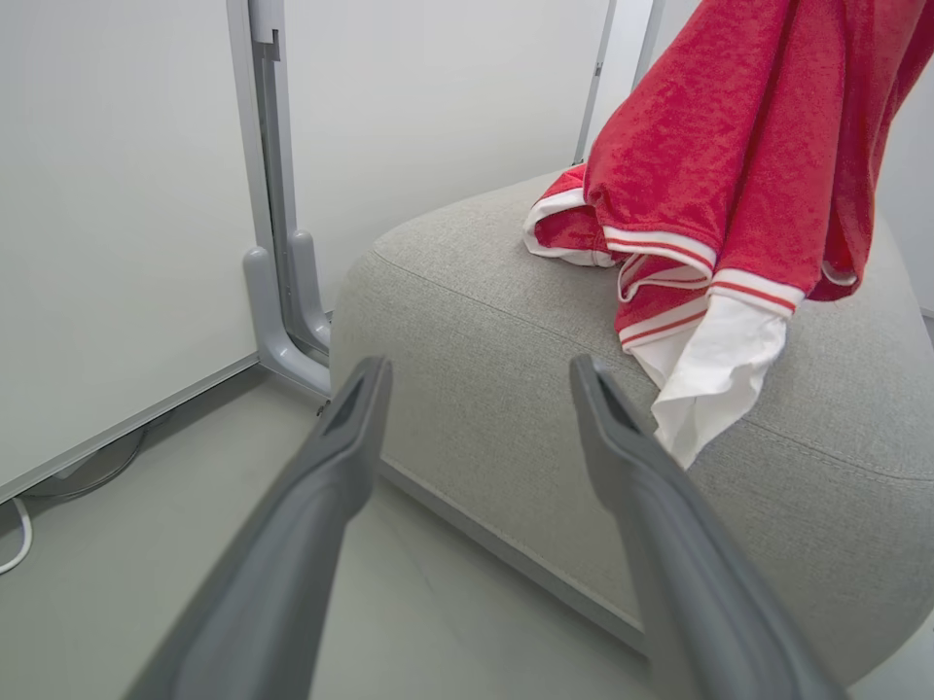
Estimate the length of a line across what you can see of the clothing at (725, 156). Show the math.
True span ≈ 18.3 cm
Endpoints: (638, 84), (864, 270)
Span in the image = √((864 − 638)² + (270 − 84)²) = 293 px
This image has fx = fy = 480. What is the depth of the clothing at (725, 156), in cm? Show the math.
Distance = focal length × true span ÷ span in the image = 480 × 18.3 ÷ 293 = 30.0 cm
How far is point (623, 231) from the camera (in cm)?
31.1
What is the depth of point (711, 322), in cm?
26.6
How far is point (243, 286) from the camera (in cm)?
64.5
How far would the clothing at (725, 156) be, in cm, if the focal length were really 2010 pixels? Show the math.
Distance = focal length × true span ÷ span in the image = 2010 × 18.3 ÷ 293 = 125.5 cm
